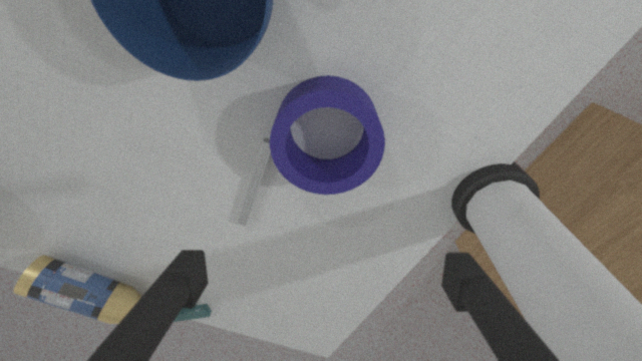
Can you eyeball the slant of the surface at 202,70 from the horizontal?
87 degrees.
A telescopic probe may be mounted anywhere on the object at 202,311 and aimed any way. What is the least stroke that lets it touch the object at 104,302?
1.3 centimeters.
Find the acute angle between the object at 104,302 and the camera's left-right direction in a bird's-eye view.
32 degrees.
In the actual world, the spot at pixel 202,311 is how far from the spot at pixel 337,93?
39.9 centimeters.
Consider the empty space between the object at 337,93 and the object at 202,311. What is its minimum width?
29.3 centimeters.
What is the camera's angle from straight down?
33 degrees.
